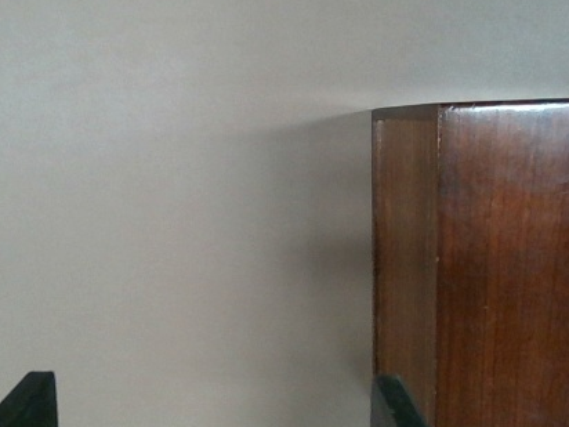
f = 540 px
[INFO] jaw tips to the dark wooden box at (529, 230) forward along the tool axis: 23.0cm
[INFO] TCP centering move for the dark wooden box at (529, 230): Right 21.7cm; up 2.1cm
